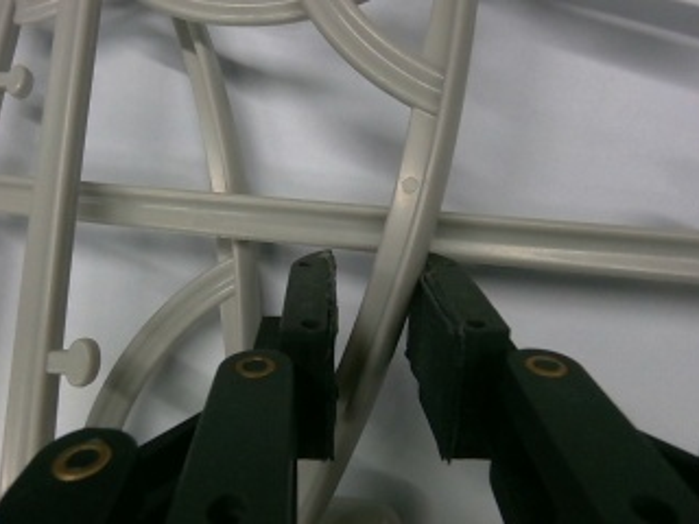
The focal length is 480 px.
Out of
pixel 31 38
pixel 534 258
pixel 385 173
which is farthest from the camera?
pixel 31 38

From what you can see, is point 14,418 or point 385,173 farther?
point 385,173

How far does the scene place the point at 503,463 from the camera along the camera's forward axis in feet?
0.226

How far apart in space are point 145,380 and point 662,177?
13.8 cm

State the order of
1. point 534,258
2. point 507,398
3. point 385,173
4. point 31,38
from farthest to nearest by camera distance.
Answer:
1. point 31,38
2. point 385,173
3. point 534,258
4. point 507,398

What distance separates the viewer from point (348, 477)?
115 millimetres

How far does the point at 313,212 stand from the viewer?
9.4cm

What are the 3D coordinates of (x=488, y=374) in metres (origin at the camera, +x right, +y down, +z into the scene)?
(0.020, 0.017, 0.071)

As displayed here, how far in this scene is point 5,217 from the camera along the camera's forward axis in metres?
0.147

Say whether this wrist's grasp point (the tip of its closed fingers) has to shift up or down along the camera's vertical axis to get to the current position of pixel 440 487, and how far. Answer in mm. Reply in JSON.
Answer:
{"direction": "down", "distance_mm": 46}

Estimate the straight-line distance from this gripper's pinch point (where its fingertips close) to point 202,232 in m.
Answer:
0.043

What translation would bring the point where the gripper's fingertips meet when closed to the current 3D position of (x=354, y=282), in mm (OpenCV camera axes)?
(-4, -2, 1)

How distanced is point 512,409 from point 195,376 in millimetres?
89

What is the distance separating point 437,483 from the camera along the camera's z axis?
111 millimetres

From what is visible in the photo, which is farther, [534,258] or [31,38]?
[31,38]

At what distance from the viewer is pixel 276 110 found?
5.45 inches

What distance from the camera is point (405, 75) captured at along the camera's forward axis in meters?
0.097

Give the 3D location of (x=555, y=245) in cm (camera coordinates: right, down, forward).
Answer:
(4.4, -0.3, 10.2)

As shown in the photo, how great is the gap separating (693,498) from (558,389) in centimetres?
1.8

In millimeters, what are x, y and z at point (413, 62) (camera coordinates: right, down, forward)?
(13, -41, 97)

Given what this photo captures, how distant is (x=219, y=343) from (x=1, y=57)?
0.114 metres

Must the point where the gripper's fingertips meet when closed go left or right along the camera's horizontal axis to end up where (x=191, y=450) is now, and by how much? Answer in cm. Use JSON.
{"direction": "left", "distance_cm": 2.2}

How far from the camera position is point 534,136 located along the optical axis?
12.4 centimetres

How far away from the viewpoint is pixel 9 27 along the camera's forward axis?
145 millimetres

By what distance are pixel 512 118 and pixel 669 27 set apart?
45mm

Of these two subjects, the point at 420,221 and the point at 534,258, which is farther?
the point at 534,258
